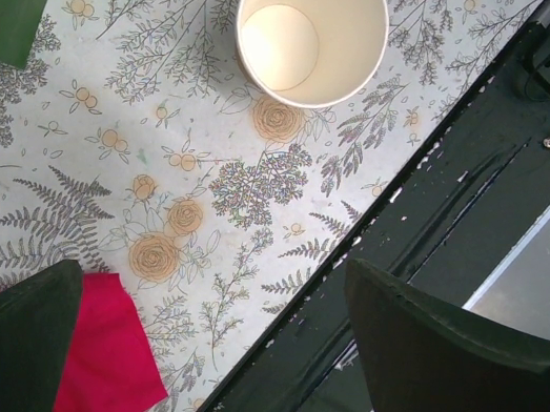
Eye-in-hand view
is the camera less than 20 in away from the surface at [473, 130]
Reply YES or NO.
YES.

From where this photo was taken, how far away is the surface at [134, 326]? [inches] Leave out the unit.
13.7

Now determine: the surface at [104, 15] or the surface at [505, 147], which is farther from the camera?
surface at [505, 147]

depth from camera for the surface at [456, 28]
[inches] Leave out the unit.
14.6

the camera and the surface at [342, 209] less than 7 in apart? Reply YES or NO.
NO.

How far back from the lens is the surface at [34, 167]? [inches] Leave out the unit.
12.5

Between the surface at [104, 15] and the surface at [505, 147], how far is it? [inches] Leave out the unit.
13.2

